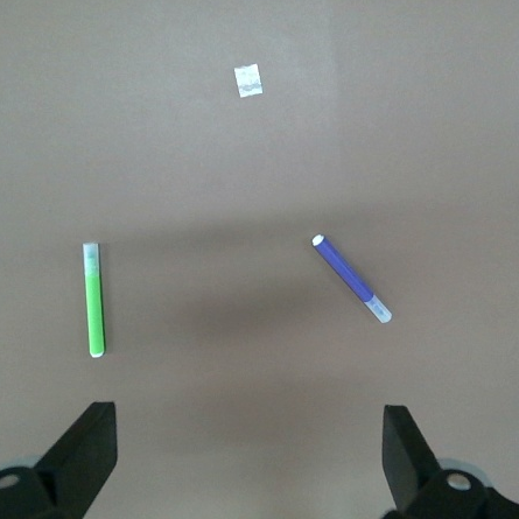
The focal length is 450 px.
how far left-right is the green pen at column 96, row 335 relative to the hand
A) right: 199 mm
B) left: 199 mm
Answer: B
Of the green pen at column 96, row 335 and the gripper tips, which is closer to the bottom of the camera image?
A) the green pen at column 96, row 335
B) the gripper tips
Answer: B
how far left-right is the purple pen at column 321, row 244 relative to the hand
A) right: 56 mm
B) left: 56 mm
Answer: A
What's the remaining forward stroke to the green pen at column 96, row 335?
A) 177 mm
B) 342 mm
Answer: B
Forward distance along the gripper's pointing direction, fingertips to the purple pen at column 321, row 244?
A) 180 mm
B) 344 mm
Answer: B
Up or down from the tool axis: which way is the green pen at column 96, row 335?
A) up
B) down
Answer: B
